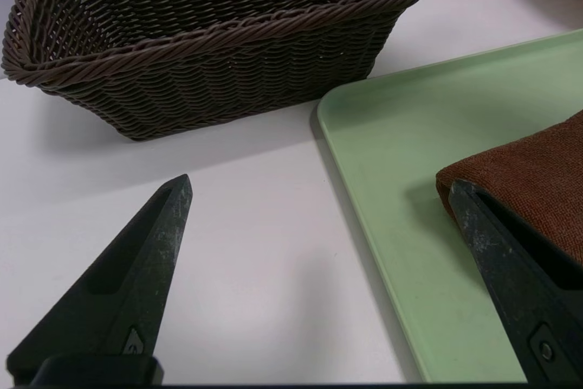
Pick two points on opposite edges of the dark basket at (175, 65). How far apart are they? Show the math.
True size ≈ 26.7 cm
Edge pixels: (5, 70), (370, 70)
Size in the image = 370 − 5 = 365 px
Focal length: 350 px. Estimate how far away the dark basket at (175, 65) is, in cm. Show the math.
Depth = focal length × true size / size in the image = 350 × 26.7 / 365 = 25.6 cm
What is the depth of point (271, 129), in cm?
30.9
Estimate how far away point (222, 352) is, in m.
0.206
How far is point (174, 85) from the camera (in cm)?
26.1
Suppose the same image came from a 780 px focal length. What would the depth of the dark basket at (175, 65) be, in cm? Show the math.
Depth = focal length × true size / size in the image = 780 × 26.7 / 365 = 57.1 cm
